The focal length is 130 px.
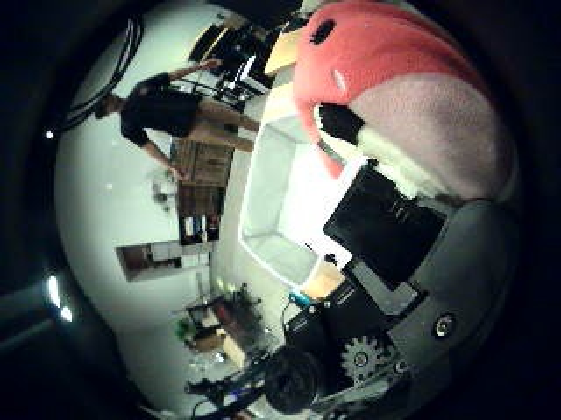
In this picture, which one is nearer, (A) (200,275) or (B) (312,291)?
(B) (312,291)

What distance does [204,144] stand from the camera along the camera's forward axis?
1763 mm

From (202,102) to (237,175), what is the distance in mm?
1309

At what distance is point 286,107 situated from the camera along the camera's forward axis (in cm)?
44.4

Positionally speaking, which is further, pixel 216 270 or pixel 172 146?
pixel 216 270

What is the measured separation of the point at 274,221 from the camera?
1.498 ft

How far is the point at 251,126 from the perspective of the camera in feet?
4.39

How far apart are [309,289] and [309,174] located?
15.11 inches

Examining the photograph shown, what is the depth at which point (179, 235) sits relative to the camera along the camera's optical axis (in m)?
2.08

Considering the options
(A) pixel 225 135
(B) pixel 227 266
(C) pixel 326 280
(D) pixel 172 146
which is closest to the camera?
(C) pixel 326 280

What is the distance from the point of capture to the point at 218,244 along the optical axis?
8.826 ft

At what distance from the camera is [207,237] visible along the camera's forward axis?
2530 mm

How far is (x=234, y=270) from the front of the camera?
2284 mm

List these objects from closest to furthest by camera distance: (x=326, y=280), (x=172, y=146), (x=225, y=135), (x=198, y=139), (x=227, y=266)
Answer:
(x=326, y=280), (x=198, y=139), (x=225, y=135), (x=172, y=146), (x=227, y=266)

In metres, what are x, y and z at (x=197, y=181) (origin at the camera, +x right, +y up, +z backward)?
(-1.296, 0.401, -1.856)

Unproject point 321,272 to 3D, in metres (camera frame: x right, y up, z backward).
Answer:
(0.131, -0.204, -0.374)

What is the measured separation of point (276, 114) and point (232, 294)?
2993 mm

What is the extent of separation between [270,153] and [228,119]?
1.13m

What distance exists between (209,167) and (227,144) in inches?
34.22

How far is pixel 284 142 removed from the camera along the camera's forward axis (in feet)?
1.22

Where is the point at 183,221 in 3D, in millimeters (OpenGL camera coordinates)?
(-1754, -271, -2070)

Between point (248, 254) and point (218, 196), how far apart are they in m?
1.16

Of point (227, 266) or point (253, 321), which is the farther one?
point (227, 266)
